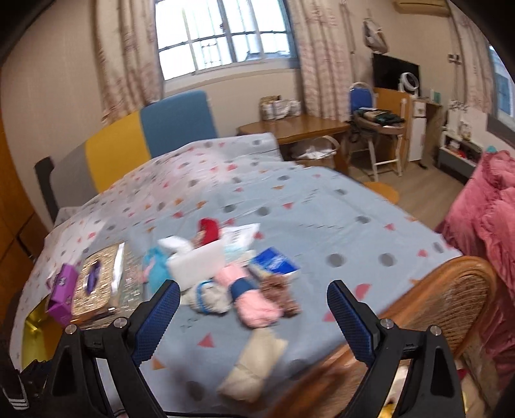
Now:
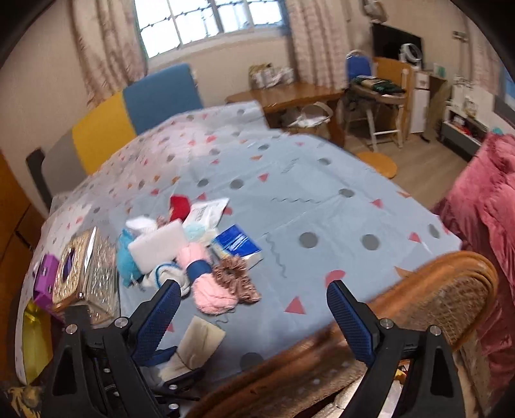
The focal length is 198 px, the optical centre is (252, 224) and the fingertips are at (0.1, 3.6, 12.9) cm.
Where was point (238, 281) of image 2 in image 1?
[282, 295]
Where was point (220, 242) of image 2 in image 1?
[259, 262]
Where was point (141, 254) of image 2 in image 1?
[179, 271]
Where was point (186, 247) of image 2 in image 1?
[227, 267]
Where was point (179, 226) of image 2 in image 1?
[218, 247]
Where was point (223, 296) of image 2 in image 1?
[270, 309]
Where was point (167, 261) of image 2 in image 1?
[207, 279]
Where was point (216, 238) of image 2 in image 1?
[253, 259]
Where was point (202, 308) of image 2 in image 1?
[249, 322]
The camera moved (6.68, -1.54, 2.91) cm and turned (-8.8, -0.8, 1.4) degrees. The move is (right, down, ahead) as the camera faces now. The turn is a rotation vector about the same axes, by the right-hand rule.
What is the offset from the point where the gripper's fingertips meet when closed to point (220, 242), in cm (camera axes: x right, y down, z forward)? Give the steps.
In image 1: (259, 262)
Lens distortion: small
With the camera's turn undone = (259, 262) rotated by (8.8, 0.8, -1.4) degrees = (262, 231)
Disparity in x = 262 - 220 = 42 px
Pixels from centre = 262 - 252 = 10 px
Depth = (focal length * move right - pixels from centre * move ahead) / disparity = (198 * 6.68 - 10 * 2.91) / 42 = (1322.64 - 29.1) / 42 = 1293.54 / 42 = 30.8 cm
Right of the camera = (x - centre x) * depth / focal length = (220 - 252) * 30.8 / 198 = -5.0 cm
Down from the camera = (y - centre y) * depth / focal length = (242 - 224) * 30.8 / 198 = 2.8 cm
Offset = (right, down, depth) - fingertips = (-5.0, 2.8, 30.8) - (0.1, 3.6, 12.9) = (-5.1, -0.8, 17.9) cm
Between the fingers? no
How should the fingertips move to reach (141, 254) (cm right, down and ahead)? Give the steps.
In image 1: (179, 271)
Lens distortion: too large to triangulate
Depth ~ 27.1 cm
Right of the camera ~ -17.3 cm
Down from the camera ~ 4.6 cm
Offset = (right, down, depth) - fingertips = (-17.3, 4.6, 27.1) - (0.1, 3.6, 12.9) = (-17.4, 1.0, 14.2) cm
Between the fingers? no
